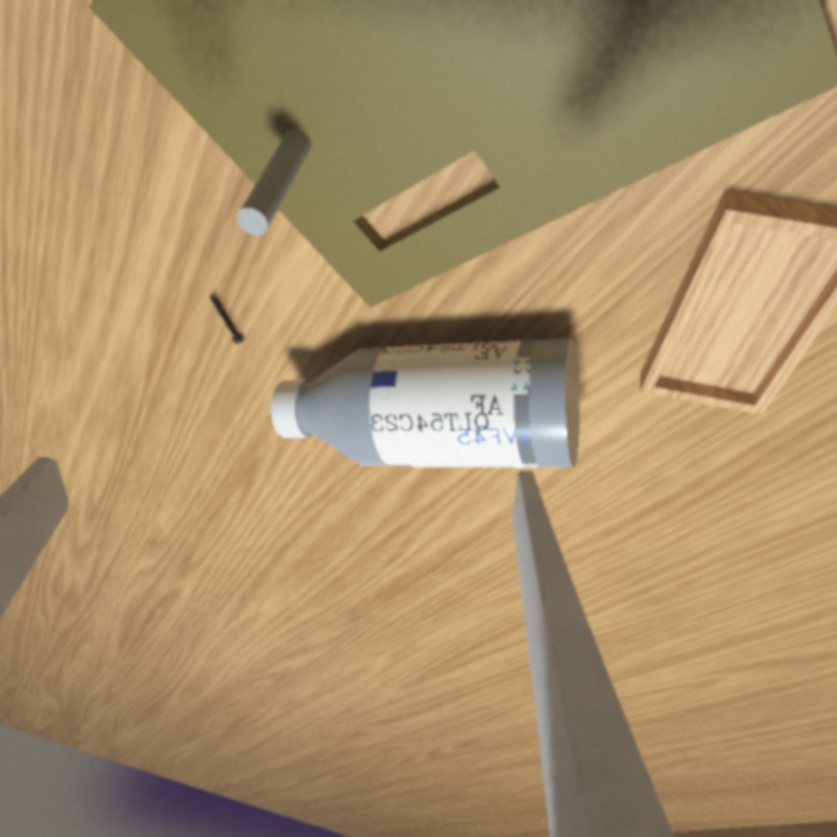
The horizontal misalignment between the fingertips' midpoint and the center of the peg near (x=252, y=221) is 46 millimetres.
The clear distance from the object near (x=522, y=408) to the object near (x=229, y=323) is 31 millimetres.
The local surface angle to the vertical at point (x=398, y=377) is 14°.
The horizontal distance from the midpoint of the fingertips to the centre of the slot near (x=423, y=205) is 23 millimetres.
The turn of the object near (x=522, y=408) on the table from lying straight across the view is 15°.
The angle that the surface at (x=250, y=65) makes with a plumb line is 90°.
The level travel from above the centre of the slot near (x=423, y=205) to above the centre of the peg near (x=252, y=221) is 53 millimetres.
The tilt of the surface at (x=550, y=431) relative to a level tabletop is 24°.
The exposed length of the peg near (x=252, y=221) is 51 millimetres.
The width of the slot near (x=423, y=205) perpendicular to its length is 18 millimetres.
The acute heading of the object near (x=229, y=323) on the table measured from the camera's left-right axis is 74°.
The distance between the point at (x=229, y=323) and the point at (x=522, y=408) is 161 millimetres.
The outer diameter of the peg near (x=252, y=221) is 11 millimetres.
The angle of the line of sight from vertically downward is 52°.
